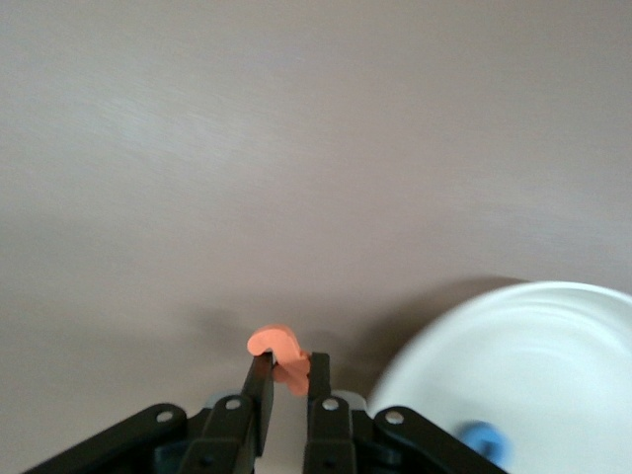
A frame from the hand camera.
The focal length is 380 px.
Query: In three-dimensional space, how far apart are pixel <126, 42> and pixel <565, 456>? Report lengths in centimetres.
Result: About 32.5 centimetres.
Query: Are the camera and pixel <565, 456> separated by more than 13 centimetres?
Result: Yes.
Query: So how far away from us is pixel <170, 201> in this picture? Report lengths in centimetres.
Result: About 19.9 centimetres.
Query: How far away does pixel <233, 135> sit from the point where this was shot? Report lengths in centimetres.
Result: About 20.0 centimetres.
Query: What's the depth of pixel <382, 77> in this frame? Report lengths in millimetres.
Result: About 204 millimetres.
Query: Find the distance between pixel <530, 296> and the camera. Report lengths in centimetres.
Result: About 19.2 centimetres.
